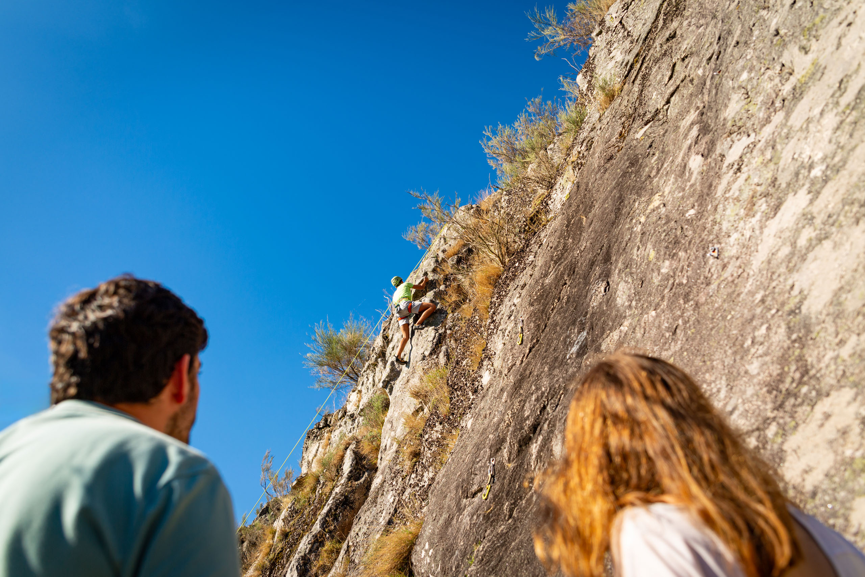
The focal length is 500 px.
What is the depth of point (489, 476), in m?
4.316
